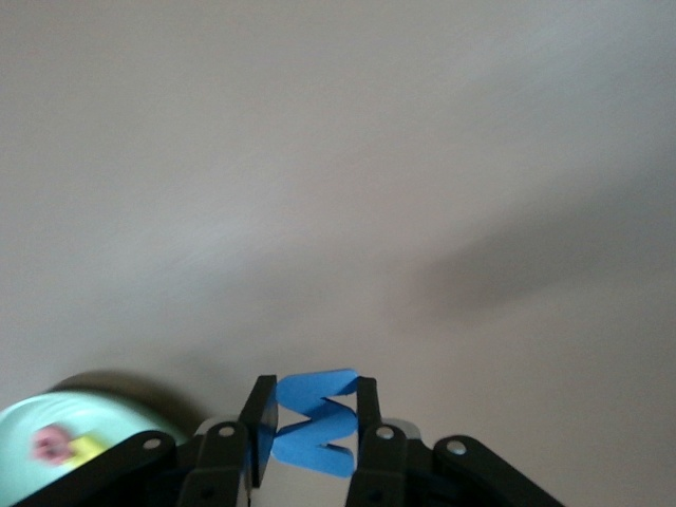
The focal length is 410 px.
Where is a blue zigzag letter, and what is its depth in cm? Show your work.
Position in the image: (315, 421)
Opposite edges: (311, 469), (319, 372)
Size in the image = sqrt((319 - 311)**2 + (469 - 372)**2) = 97 px
Physical size ~ 3.4 cm
Distance from the camera = focal length * physical size / size in the image = 410 * 3.4 / 97 = 14.4 cm
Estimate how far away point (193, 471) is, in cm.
9.3
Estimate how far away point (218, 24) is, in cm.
23.0
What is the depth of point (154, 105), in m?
0.246
